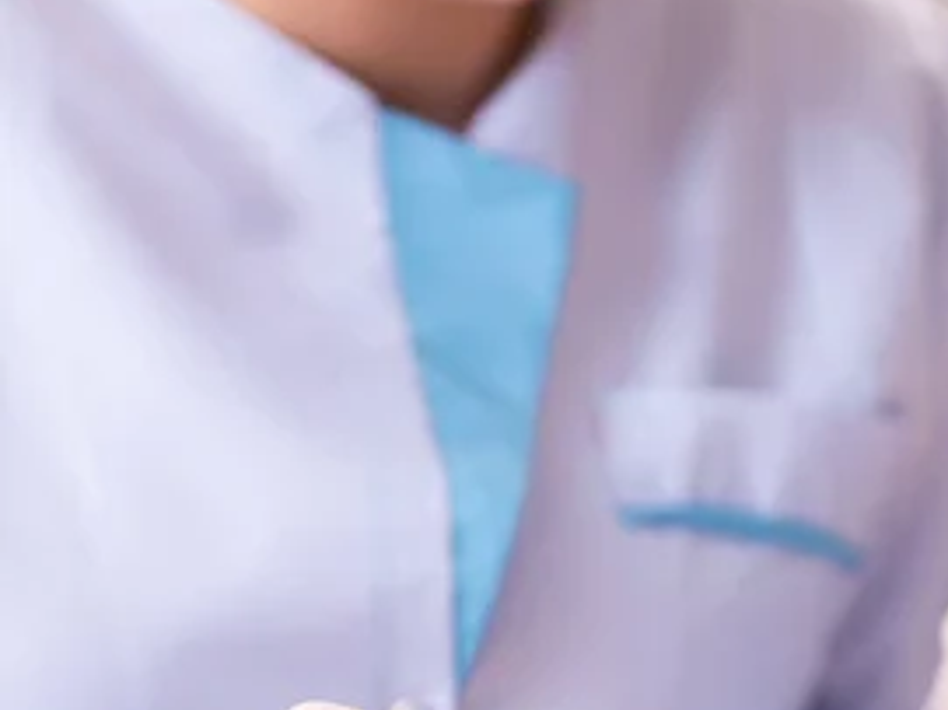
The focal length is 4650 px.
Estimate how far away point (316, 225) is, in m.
1.367
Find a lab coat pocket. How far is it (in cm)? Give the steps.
Position in the image: (753, 477)
Edge pixels: (610, 449), (886, 498)
Size in pixels = sqrt((886 - 610)**2 + (498 - 449)**2) = 280 px
True size ~ 8.7 cm
Depth = focal length * true size / size in pixels = 4650 * 8.7 / 280 = 144.5 cm
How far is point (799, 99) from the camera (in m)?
1.499
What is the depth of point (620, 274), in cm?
144.4
